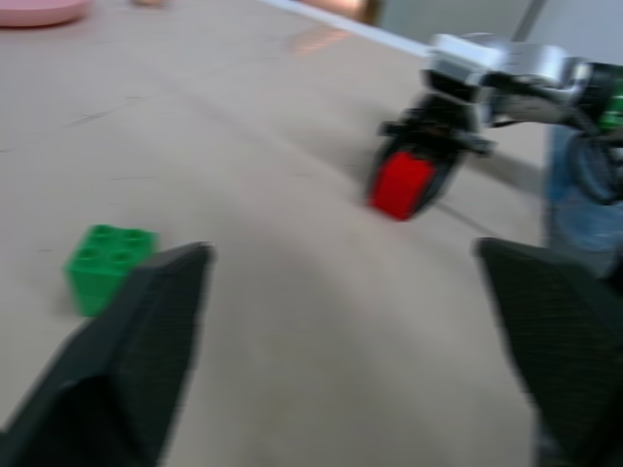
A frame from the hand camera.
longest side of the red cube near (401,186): 4.7 cm
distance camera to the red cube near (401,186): 29.0 cm
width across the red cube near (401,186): 3.2 cm
